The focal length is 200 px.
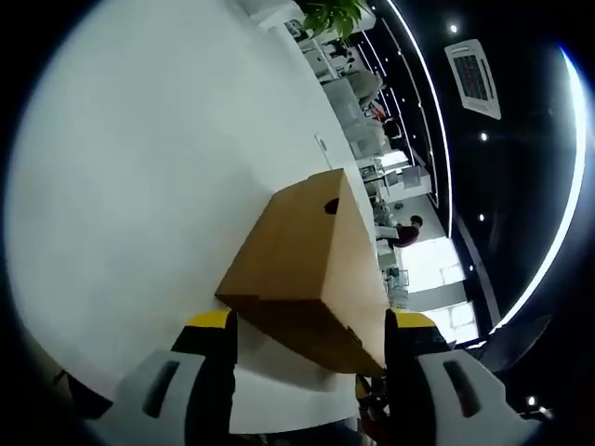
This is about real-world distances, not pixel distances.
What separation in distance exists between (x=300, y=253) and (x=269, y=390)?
0.514 feet

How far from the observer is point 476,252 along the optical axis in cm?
362.3

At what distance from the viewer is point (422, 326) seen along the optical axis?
8.1 centimetres

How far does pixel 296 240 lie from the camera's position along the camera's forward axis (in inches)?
5.54

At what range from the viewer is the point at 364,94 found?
2.170 meters

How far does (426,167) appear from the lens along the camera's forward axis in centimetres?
578.0

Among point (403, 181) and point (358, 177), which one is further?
point (403, 181)

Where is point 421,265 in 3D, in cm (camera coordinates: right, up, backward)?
(324.2, -108.4, -490.8)

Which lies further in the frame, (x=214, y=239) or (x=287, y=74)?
(x=287, y=74)

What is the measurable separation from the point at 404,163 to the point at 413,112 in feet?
6.134

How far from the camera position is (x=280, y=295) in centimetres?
10.6

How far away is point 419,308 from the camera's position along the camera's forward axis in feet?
13.090

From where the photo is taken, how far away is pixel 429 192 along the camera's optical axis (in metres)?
6.019

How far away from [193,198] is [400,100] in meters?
7.362

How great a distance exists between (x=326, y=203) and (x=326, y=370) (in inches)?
10.77

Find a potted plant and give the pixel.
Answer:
(327,14)

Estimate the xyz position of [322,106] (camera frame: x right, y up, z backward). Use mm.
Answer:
(55, 482, -677)

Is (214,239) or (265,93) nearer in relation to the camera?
(214,239)

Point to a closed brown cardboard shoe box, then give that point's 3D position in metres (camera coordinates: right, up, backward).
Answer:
(306, 265), at (-0.001, -0.023, -0.116)

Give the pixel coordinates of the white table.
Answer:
(139,186)

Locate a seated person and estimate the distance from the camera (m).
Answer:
[406,229], 3.247 m
